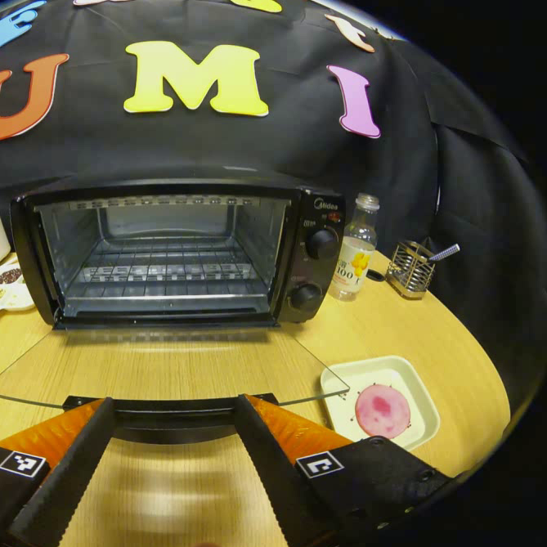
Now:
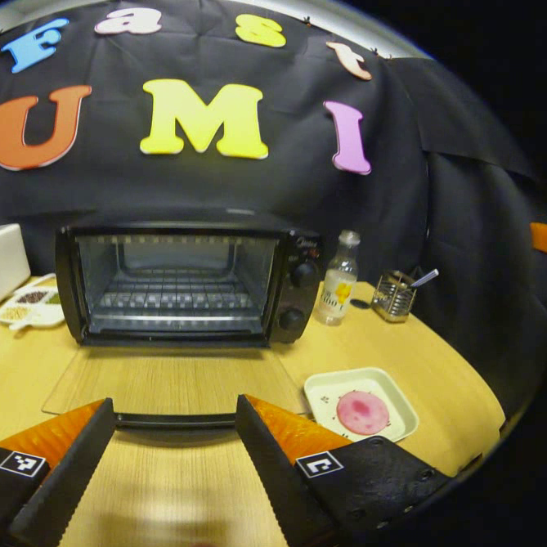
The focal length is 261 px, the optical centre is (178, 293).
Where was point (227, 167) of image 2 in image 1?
[222, 128]
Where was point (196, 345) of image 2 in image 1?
[190, 327]
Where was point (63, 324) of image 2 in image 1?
[35, 307]
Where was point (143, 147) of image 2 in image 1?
[127, 107]
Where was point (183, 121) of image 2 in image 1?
[172, 80]
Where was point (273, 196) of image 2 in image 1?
[275, 157]
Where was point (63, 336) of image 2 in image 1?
[37, 321]
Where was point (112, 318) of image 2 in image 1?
[92, 298]
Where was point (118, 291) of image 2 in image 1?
[98, 264]
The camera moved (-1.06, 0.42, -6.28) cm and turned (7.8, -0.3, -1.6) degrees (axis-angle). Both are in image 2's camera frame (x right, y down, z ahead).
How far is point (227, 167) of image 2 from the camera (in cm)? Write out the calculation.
Same point in image 1: (222, 128)
Lens distortion: too large to triangulate
Depth by eye ≈ 58.0 cm
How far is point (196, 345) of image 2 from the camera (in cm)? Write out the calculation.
Same point in image 1: (190, 327)
Lens distortion: too large to triangulate
Depth by eye ≈ 34.7 cm
